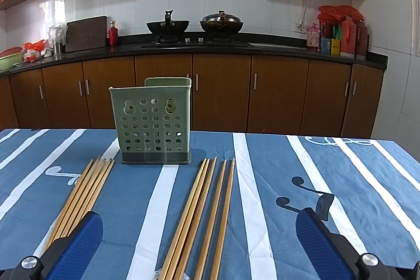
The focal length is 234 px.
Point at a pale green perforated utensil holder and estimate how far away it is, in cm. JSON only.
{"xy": [150, 123], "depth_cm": 38.5}
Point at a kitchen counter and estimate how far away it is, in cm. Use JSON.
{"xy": [238, 49], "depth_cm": 139.7}
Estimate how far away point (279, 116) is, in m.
1.601
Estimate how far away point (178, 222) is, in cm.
29.5
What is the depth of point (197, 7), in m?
1.750
